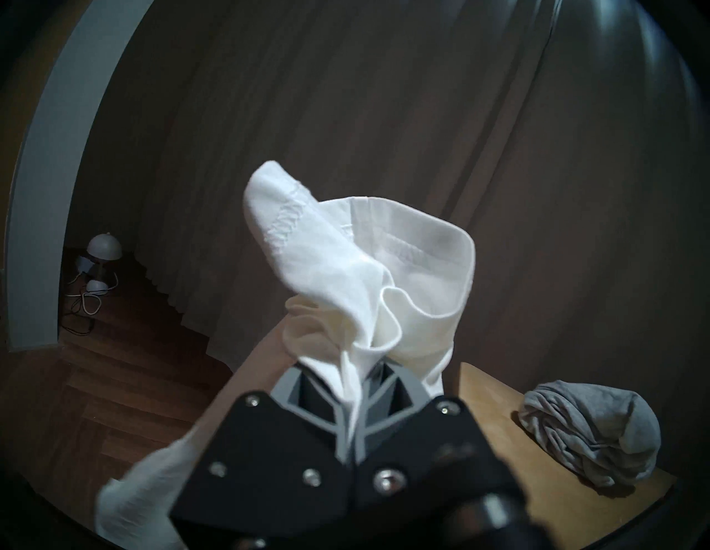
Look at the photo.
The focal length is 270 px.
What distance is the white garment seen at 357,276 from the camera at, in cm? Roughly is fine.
Approximately 11 centimetres.
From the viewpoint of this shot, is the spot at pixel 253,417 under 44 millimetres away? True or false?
False.
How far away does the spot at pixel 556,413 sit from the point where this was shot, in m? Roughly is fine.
Approximately 0.21 metres.
